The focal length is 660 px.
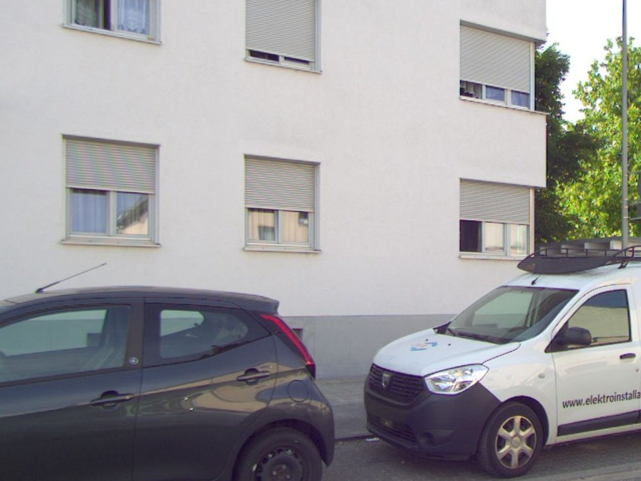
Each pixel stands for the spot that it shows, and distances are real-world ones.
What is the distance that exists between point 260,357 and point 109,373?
89 centimetres

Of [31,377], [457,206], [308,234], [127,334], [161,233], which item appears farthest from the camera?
[457,206]

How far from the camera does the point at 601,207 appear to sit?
25.4 meters

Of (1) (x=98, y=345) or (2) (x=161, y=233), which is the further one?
(2) (x=161, y=233)

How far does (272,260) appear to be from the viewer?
406 inches

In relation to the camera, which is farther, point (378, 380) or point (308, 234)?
point (308, 234)

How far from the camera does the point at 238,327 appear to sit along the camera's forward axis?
463 cm

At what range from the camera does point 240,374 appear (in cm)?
427

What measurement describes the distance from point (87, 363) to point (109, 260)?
5.73 m

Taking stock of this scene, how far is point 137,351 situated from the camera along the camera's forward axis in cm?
420

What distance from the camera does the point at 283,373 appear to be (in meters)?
4.43

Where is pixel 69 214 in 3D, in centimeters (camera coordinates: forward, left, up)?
(973, 335, 32)

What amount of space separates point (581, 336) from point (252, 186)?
6164mm

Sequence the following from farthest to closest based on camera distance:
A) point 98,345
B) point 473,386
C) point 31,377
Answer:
point 473,386 → point 98,345 → point 31,377

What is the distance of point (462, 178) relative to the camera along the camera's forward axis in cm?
1177

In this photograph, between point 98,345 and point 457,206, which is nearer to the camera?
point 98,345

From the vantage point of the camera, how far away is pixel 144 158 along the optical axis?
9.87 meters

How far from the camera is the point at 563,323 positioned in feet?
17.7

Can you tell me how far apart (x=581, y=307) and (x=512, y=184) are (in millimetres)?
6616

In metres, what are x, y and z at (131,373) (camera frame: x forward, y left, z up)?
(4.04, 1.08, -0.76)

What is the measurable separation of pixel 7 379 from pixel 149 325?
0.78 metres

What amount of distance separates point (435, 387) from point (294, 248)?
556 centimetres

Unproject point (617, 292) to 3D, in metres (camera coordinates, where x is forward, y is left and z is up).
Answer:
(6.10, -2.92, -0.48)
